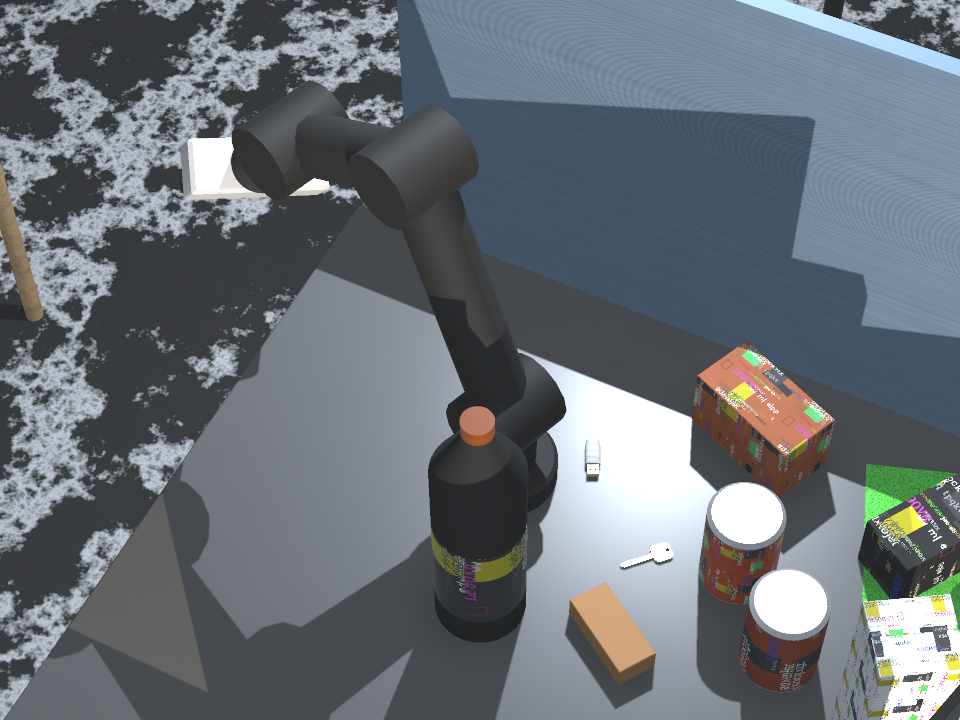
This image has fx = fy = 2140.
**In this photo, does the bottle at column 479, row 529 lie less than 370 centimetres from the point the shot was taken from? (yes/no)**
yes

**Say the depth of the key at column 655, row 554. Measure in centimetres. Roughly is fine. Say it as you would aloud.**
two hundred nine centimetres

**Report the depth value at the block at column 612, row 633. Measure in centimetres. Roughly is fine. Say it as you would aloud.**
two hundred one centimetres

**Depth ordering question: point column 558, row 467 in front of point column 506, row 516 relative to the camera? (yes/no)**
no

**Could you estimate how far the box at column 762, row 419 is from the camera (centimetres)? Roughly is fine. Say it as you would aloud.**
two hundred nine centimetres

**Could you tell me how far apart the box at column 762, row 419 and the bottle at column 479, row 529 really are (centimetres)? Roughly is fine. Say it as you would aloud.**
thirty-six centimetres

**distance camera point column 626, row 711
Measure in centimetres. Roughly is fine. Say it as you would aloud.**
two hundred centimetres

